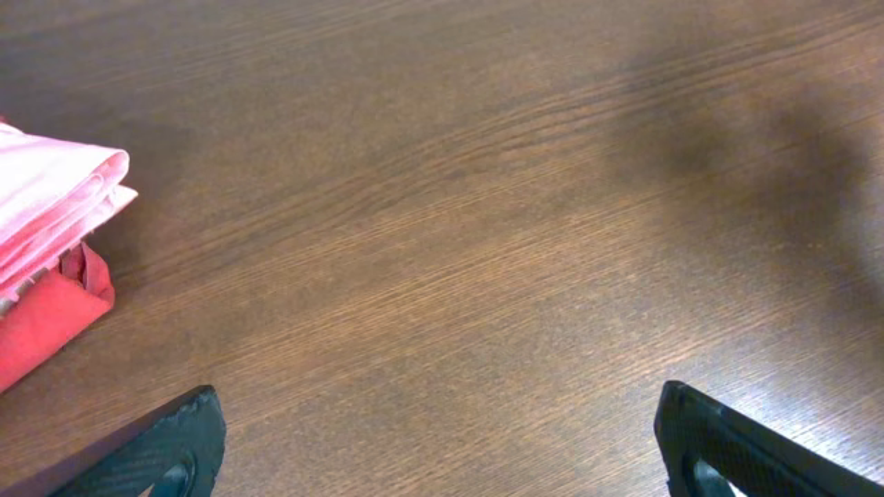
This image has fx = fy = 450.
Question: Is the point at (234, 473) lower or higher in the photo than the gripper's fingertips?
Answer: The point at (234, 473) is lower in the photo.

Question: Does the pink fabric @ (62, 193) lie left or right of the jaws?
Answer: Easy: left.

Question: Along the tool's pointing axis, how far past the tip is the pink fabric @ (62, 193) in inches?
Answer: About 6.4 inches.

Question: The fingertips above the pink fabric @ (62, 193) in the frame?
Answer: No.

